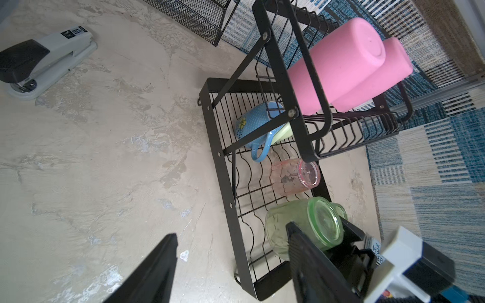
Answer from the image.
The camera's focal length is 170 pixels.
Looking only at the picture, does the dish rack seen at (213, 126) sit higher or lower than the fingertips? higher
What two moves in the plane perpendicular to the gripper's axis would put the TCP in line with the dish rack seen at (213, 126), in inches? 1.7 inches left and 1.4 inches down
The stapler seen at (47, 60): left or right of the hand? left
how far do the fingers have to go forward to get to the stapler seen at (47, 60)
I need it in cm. about 22.8 centimetres
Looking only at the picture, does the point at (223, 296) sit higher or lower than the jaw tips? lower
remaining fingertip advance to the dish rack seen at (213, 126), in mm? about 275 millimetres
